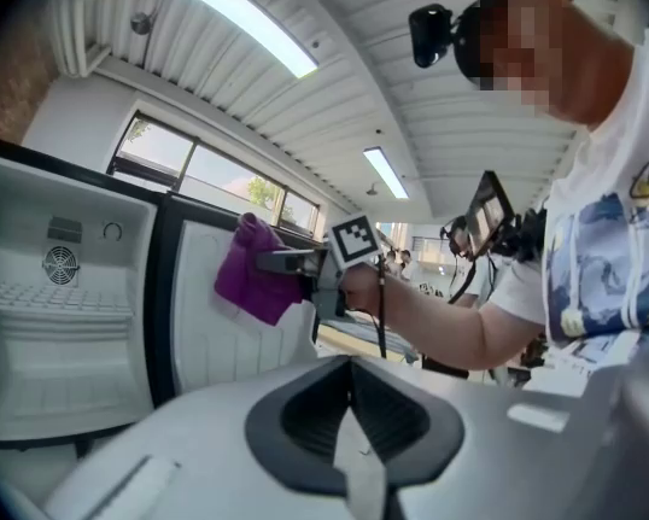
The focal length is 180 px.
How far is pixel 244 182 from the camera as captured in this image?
8.677ft

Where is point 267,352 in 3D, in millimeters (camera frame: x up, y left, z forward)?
(-209, 134, 381)

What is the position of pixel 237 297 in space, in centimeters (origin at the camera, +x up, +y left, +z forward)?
(-5.8, 13.9, 27.5)

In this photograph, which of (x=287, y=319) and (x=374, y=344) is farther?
(x=374, y=344)

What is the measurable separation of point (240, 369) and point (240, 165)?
2951 mm

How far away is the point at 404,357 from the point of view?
2.847 feet

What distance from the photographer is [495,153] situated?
1377 millimetres

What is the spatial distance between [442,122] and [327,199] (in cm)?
255.0

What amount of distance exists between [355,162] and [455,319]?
275.9cm

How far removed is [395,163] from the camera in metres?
2.282

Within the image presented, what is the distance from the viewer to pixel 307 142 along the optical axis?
2299 mm

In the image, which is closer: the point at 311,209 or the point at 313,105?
the point at 313,105

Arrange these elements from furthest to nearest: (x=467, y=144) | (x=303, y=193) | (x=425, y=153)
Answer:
(x=303, y=193) → (x=425, y=153) → (x=467, y=144)

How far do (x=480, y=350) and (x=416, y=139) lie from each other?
2257mm

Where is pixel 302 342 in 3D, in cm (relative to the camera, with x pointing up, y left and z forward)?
(-21.3, 6.1, 44.8)

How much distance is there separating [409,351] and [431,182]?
101.44 inches

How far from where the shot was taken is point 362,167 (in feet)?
8.512

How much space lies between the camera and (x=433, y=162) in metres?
1.962

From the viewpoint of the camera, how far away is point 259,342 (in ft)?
1.203

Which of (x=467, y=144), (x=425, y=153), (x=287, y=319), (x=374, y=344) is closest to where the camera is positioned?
(x=287, y=319)

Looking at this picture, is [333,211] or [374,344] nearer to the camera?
[374,344]

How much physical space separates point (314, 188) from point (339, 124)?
148.9 cm

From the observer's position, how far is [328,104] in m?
1.556
